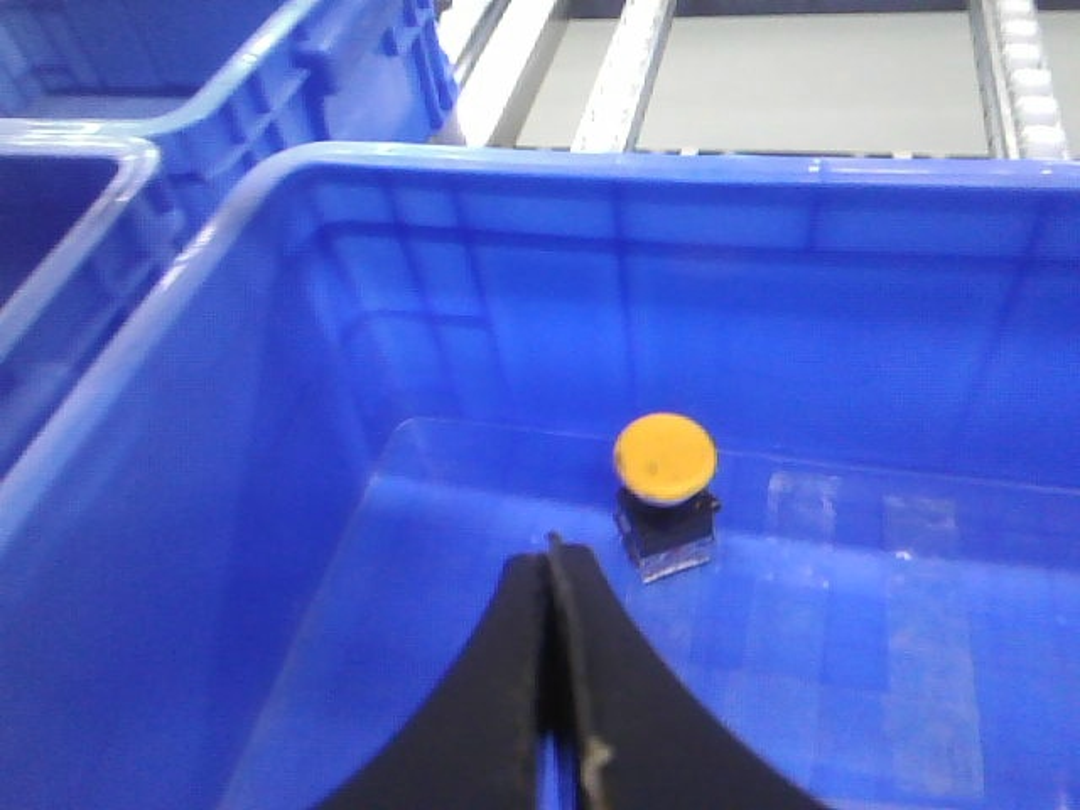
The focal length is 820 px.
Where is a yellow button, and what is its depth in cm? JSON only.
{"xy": [665, 454], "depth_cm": 30.4}
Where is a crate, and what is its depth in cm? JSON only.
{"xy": [380, 380], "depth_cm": 39.7}
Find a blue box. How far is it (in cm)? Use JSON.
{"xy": [91, 220], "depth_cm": 30.8}
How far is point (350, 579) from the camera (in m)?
0.37
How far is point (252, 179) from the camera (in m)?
0.31
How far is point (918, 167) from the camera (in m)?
0.26
